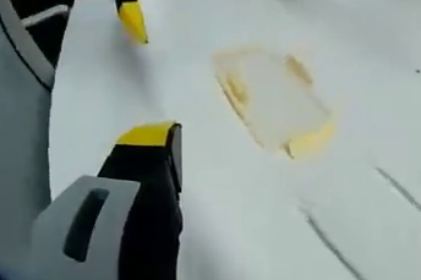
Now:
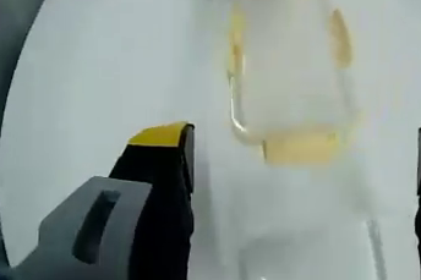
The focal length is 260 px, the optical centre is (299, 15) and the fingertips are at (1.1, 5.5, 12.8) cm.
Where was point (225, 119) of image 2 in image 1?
[247, 144]
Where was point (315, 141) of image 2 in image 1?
[312, 136]
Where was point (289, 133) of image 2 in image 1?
[292, 140]
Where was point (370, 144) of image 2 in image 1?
[346, 126]
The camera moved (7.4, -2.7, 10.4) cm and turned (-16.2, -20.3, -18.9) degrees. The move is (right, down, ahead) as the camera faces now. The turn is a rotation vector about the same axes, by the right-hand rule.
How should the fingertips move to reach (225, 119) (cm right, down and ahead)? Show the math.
In image 1: (247, 144)
Lens distortion: noticeable, but triangulation still works here
Without the rotation = (247, 144) rotated by (16.2, 20.3, 18.9) degrees = (316, 54)
Parallax in x = 316 - 225 = 91 px
Pixels from centre = 316 - 299 = 17 px
Depth = (focal length * move right - pixels from centre * move ahead) / parallax = (260 * 7.4 - 17 * 10.4) / 91 = (1924 - 176.8) / 91 = 1747.2 / 91 = 19.2 cm
Right of the camera ~ -6.0 cm
Down from the camera ~ 8.4 cm
From the fingertips = (right, down, depth) - fingertips = (-6.0, 8.4, 19.2) - (1.1, 5.5, 12.8) = (-7.1, 2.9, 6.4) cm
If I closed now, would that point be between the fingertips? no
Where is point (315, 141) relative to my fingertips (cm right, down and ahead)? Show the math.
In image 1: (312, 136)
Lens distortion: noticeable, but triangulation still works here
Without the rotation = (312, 136) rotated by (16.2, 20.3, 18.9) degrees = (375, 73)
Parallax in y = 73 - 141 = -68 px
Pixels from centre = 73 - 15 = 58 px
Depth = (focal length * move down - pixels from centre * move ahead) / parallax = (260 * (-2.7) - 58 * 10.4) / (-68) = (-702 - 603.2) / (-68) = -1305.2 / (-68) = 19.2 cm
Right of the camera ~ 1.3 cm
Down from the camera ~ 10.2 cm
From the fingertips = (right, down, depth) - fingertips = (1.3, 10.2, 19.2) - (1.1, 5.5, 12.8) = (0.2, 4.7, 6.4) cm
If I closed now, would that point be between the fingertips? no
